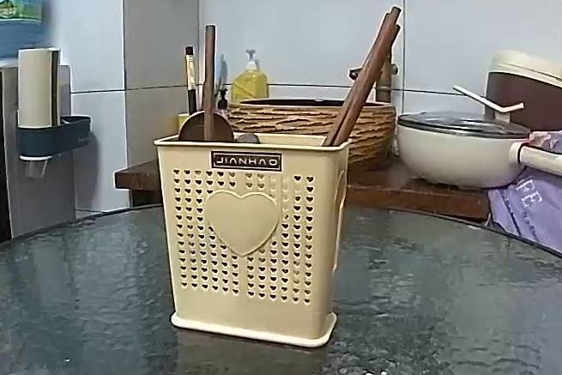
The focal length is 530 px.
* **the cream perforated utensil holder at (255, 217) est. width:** 134 mm.
